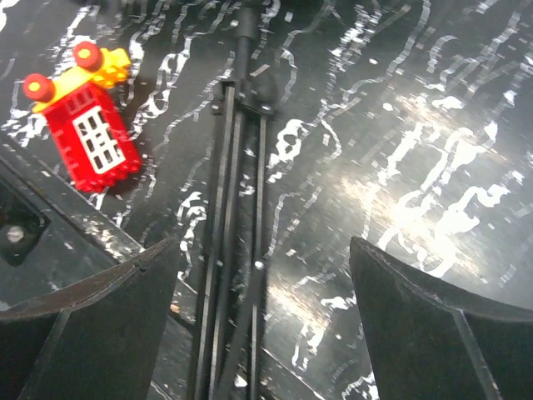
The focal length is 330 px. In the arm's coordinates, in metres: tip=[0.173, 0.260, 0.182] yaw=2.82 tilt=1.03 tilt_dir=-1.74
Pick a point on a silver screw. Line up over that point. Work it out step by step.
Silver screw: pixel (15, 233)
Spot straight below the gripper: (306, 249)
Gap right in the picture ≈ -0.345 m
Gap up in the picture ≈ 0.017 m
Picture right, in the arm's axes = (cos(yaw), sin(yaw)) = (cos(2.82), sin(2.82)) = (-0.949, 0.316)
Picture up, in the arm's axes = (-sin(yaw), cos(yaw)) = (-0.316, -0.949)
Move = gap right × picture right + gap up × picture up = -0.345 × (-0.949, 0.316) + 0.017 × (-0.316, -0.949) = (0.322, -0.125) m
Target = tip + move = (0.173, 0.260) + (0.322, -0.125) = (0.495, 0.135) m
Distance to move = √(0.322² + (-0.125)²) = 0.345 m
Already lined up (within 0.02 m)? 0.345 ≥ 0.02, so no
